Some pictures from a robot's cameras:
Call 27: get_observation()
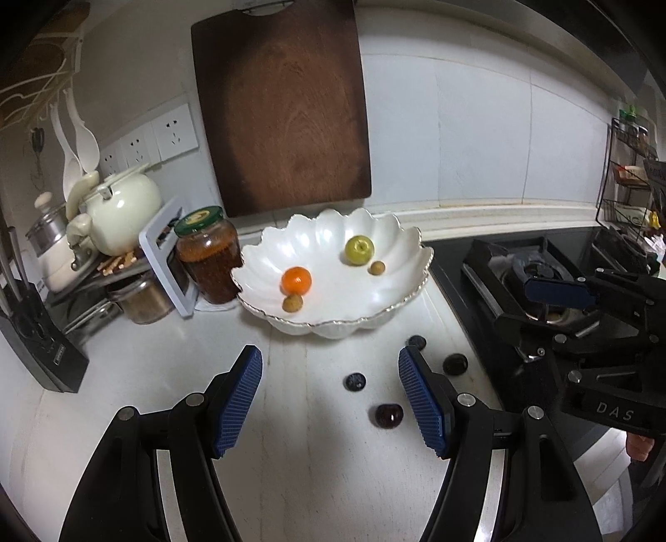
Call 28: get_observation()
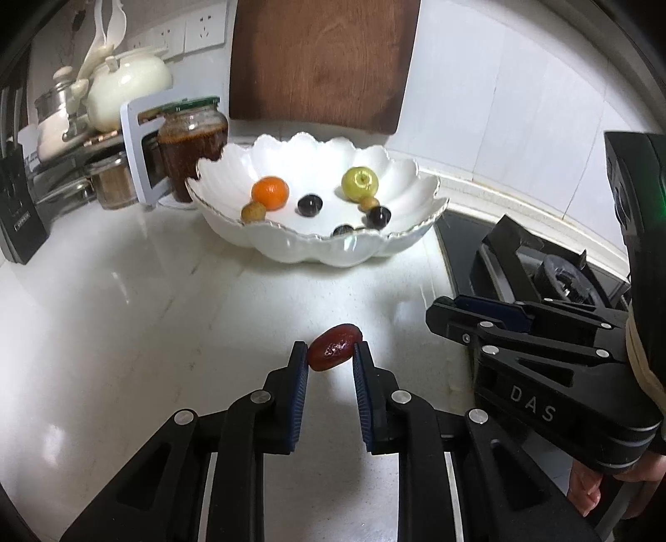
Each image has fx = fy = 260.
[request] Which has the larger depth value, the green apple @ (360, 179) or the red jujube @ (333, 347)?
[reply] the green apple
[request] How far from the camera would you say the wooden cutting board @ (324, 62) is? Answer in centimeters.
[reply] 26.0 centimetres
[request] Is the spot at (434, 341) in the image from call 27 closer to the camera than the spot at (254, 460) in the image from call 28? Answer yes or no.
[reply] no
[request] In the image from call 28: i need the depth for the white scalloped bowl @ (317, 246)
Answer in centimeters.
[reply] 18.0 centimetres
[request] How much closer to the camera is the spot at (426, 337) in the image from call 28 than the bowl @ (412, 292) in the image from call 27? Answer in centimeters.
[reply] 9.7 centimetres
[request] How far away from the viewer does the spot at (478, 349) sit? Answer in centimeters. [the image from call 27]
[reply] 27.1 centimetres
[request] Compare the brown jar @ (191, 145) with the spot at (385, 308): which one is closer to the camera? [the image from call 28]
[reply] the spot at (385, 308)
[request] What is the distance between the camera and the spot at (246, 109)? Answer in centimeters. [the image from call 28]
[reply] 31.9 centimetres
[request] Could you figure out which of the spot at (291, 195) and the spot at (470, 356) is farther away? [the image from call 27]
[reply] the spot at (291, 195)
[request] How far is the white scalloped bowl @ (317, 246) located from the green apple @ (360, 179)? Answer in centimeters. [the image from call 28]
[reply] 16.2 centimetres
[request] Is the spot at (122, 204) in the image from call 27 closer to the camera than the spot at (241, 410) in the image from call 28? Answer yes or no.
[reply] no
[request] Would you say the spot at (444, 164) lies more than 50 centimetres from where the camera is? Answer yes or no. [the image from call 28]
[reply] no
